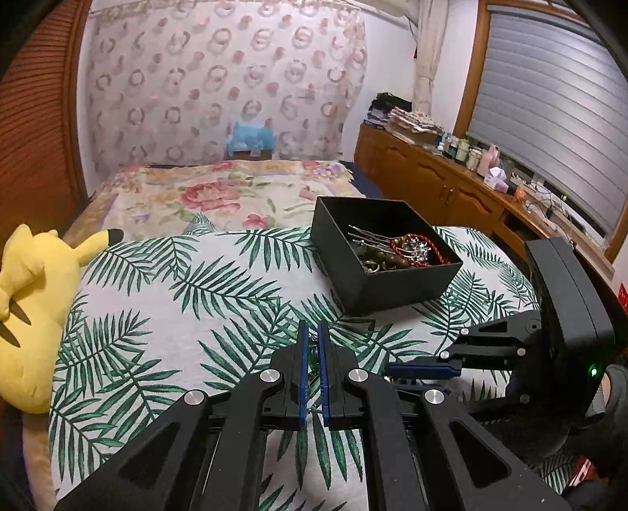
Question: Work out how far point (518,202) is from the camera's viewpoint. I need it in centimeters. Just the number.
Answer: 106.8

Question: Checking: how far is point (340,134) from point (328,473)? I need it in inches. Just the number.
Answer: 89.5

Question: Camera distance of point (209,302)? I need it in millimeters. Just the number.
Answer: 206

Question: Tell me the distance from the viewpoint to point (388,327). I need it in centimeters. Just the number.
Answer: 21.9

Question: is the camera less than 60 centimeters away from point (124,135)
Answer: no

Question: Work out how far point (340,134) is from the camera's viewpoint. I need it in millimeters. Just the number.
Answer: 2006

